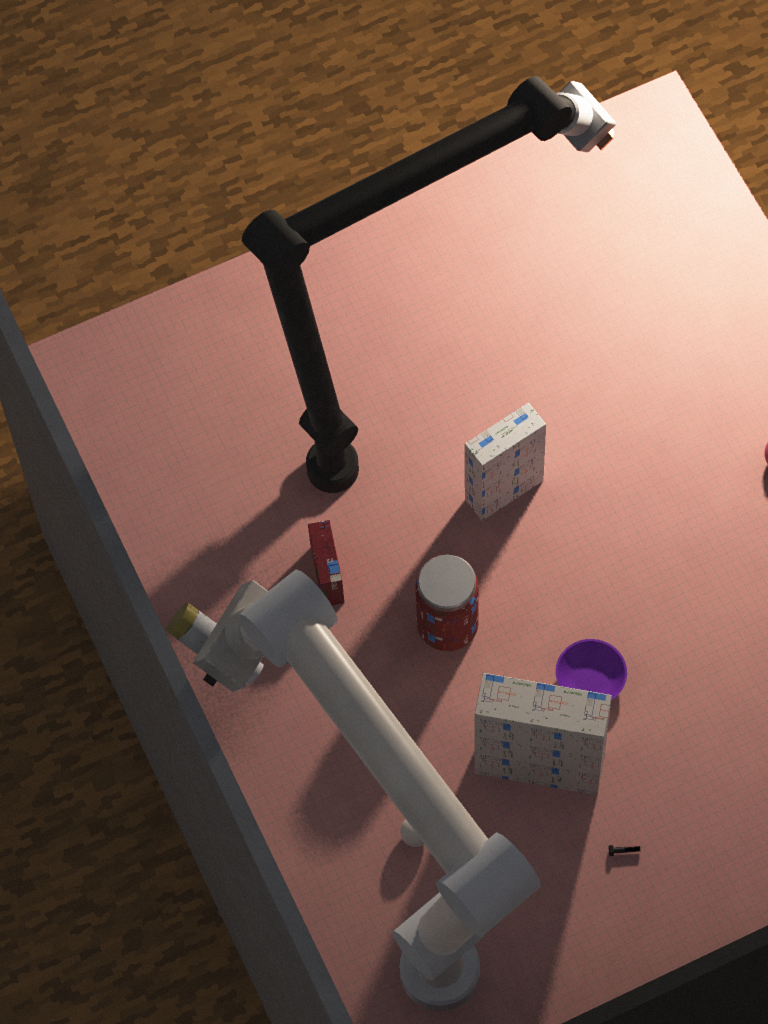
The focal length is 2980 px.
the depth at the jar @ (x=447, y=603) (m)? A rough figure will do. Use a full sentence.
The depth at the jar @ (x=447, y=603) is 3.7 m.
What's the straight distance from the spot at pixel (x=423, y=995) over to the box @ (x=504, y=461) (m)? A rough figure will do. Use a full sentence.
As the crow flies, the spot at pixel (x=423, y=995) to the box @ (x=504, y=461) is 0.7 m.
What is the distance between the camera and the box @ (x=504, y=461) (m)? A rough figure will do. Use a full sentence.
The range from the camera to the box @ (x=504, y=461) is 3.8 m.
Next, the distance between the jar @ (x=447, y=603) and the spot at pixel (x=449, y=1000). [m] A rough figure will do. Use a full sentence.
Measured in 3D, the distance from the jar @ (x=447, y=603) to the spot at pixel (x=449, y=1000) is 0.5 m.
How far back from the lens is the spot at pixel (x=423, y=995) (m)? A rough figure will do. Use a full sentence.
Along the camera's viewing axis, the spot at pixel (x=423, y=995) is 3.6 m out.
